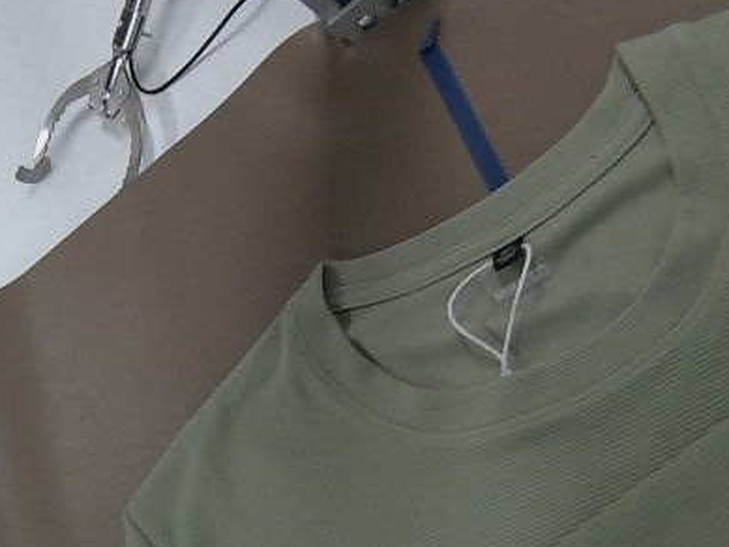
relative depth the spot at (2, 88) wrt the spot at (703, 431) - 0.48 meters
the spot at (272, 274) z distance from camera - 0.44 meters
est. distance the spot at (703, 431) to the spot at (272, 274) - 0.22 meters
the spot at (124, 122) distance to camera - 0.69 meters
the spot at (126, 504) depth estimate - 0.46 meters
